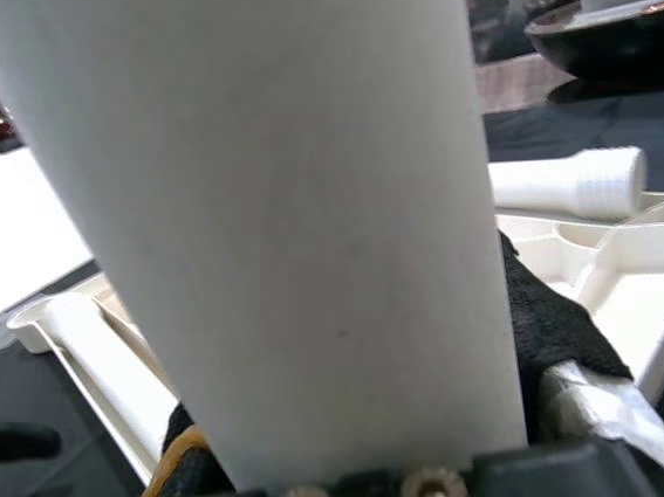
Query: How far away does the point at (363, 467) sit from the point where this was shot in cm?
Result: approx. 6.3 cm
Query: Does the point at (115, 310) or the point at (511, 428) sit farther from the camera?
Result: the point at (115, 310)
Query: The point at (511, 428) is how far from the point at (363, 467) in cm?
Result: approx. 2.2 cm
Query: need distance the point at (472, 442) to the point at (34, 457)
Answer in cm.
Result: approx. 29.0 cm
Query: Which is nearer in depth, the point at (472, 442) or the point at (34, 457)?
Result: the point at (472, 442)
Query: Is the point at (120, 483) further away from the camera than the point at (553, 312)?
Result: yes
